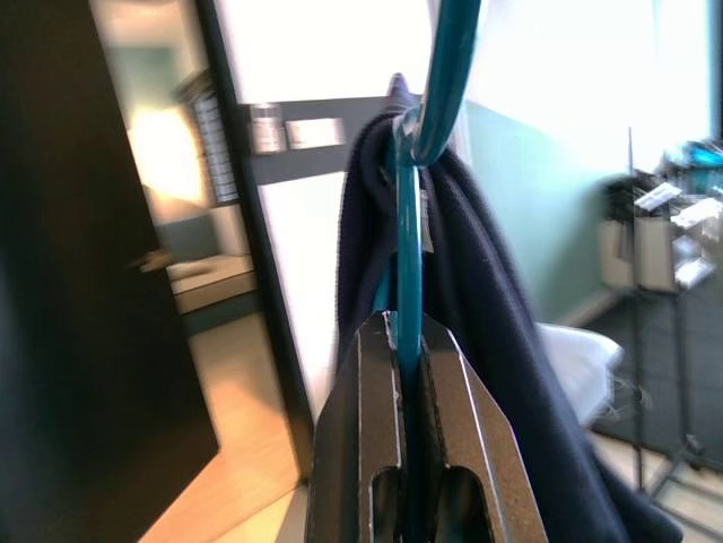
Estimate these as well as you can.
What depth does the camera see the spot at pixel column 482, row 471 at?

It's 0.062 metres away.

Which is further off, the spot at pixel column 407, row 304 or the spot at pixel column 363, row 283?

The farther one is the spot at pixel column 363, row 283.

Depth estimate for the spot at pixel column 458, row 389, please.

It's roughly 0.074 metres from the lens.

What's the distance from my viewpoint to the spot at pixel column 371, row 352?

Depth: 0.081 metres.

